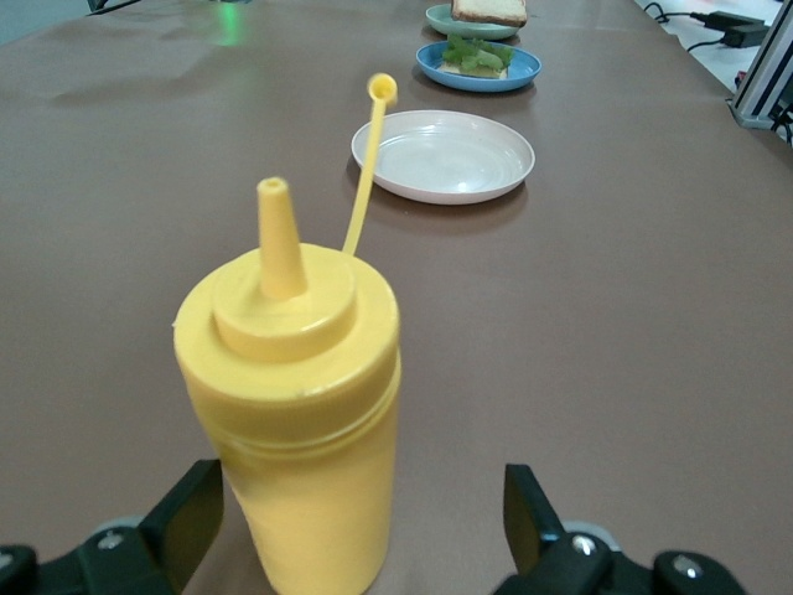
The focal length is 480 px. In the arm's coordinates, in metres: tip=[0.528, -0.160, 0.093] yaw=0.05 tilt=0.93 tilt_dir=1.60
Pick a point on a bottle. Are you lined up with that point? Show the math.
Bottle: at (299, 410)
Going straight down, the gripper lands at: (367, 474)
Offset right in the image ~ -0.015 m
Offset up in the image ~ -0.012 m (measured parallel to the ground, though from here the point appears above the landing spot)
Image right, in the arm's axes = (cos(yaw), sin(yaw)) = (cos(0.05), sin(0.05)) = (0.999, 0.050)
Image up, in the arm's axes = (-sin(yaw), cos(yaw)) = (-0.050, 0.999)
Move = offset right * image right + offset up * image up = -0.015 * (0.999, 0.050) + (-0.012) * (-0.050, 0.999) = (-0.014, -0.013) m
Target = tip + move = (0.528, -0.160) + (-0.014, -0.013) = (0.514, -0.173) m
Distance to move = sqrt((-0.014)**2 + (-0.013)**2) = 0.019 m
Lined up (within 0.02 m)? 0.019 < 0.02, so yes
